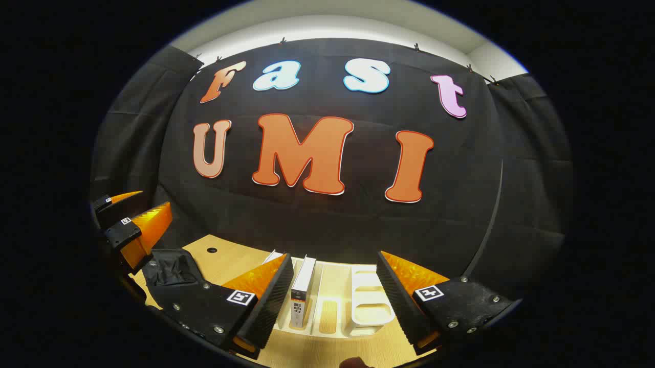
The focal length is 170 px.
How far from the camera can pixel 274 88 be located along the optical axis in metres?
0.559

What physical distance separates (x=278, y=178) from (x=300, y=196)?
118 millimetres

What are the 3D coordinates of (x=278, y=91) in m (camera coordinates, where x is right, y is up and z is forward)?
(-0.213, 0.470, 0.558)

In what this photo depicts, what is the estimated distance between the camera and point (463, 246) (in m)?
0.632

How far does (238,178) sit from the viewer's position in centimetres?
64.6

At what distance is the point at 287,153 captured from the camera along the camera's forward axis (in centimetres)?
59.4

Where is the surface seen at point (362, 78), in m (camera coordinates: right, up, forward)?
(0.137, 0.513, 0.518)

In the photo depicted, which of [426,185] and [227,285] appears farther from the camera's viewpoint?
[426,185]

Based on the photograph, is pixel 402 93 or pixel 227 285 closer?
pixel 227 285

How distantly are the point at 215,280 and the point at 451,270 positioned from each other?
47.73 inches

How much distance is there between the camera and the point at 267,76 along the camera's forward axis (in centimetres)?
55.4

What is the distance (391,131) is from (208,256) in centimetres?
101.2

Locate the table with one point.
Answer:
(327, 352)

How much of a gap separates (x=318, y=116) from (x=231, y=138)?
0.403 m

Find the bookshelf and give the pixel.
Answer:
[366,312]

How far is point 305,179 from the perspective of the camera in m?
0.614

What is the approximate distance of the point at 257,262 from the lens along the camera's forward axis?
617 mm

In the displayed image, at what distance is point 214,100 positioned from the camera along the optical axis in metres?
0.582

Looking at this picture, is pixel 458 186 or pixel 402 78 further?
pixel 458 186
